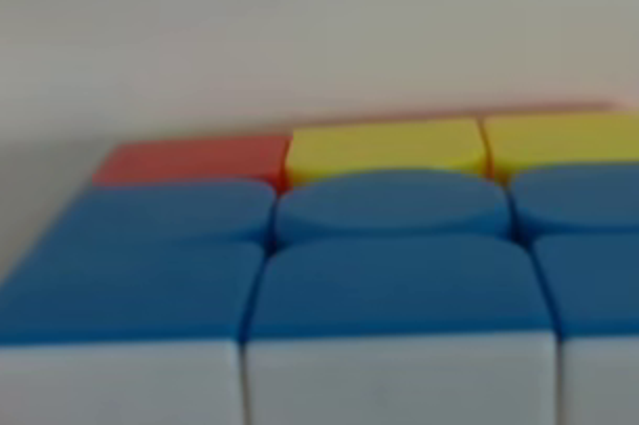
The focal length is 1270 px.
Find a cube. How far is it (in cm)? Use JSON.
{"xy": [399, 354], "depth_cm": 7.9}
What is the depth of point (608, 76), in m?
0.127
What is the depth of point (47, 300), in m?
0.086
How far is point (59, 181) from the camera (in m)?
0.130
